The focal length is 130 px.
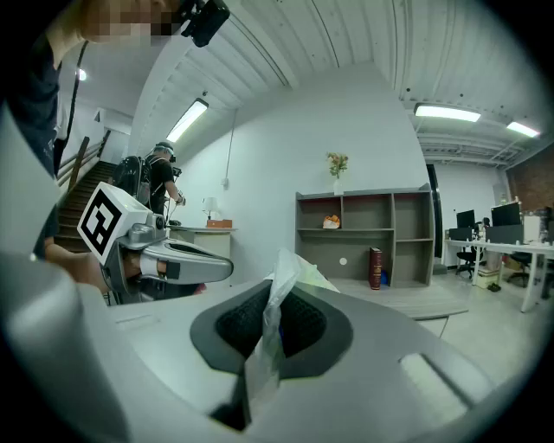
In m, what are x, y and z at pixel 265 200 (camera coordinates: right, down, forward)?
(-0.112, -0.166, 1.193)

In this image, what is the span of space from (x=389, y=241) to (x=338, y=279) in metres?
0.411

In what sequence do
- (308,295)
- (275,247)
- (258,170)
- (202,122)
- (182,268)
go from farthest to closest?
(202,122) → (258,170) → (275,247) → (182,268) → (308,295)

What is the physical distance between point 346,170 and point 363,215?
1.133 ft

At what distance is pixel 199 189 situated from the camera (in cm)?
181.7

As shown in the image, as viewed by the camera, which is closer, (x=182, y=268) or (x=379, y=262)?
(x=182, y=268)

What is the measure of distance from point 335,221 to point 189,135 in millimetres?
2869

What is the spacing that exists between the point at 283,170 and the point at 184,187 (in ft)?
6.803

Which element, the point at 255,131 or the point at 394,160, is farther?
the point at 255,131

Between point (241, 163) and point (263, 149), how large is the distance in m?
0.308

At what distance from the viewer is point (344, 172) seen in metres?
0.864

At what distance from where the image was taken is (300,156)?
104.6cm

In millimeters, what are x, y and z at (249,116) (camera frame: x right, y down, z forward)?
(-357, -1317, 1418)

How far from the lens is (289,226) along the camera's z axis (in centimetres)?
105.8

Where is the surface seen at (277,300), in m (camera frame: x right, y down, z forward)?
(0.000, 0.058, 0.083)

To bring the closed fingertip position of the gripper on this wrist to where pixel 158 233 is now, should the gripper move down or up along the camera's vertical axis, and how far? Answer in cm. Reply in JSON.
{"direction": "up", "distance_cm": 3.3}

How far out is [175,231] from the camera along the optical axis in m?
1.135

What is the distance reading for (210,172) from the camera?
1.695m

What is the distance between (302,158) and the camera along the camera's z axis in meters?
1.036

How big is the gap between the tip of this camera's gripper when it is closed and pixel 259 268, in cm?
116.8

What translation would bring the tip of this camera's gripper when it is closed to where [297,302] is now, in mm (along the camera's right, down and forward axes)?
(20, 3, -30)

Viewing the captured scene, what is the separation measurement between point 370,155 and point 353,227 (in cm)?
53.7

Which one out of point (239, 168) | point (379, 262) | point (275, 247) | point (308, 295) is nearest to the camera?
point (308, 295)

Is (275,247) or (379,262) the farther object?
(275,247)

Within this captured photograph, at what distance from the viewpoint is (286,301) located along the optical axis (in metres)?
0.085

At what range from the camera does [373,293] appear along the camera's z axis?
0.532 metres

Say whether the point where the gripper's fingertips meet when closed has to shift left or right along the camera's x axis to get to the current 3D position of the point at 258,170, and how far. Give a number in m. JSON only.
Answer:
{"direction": "left", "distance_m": 0.184}
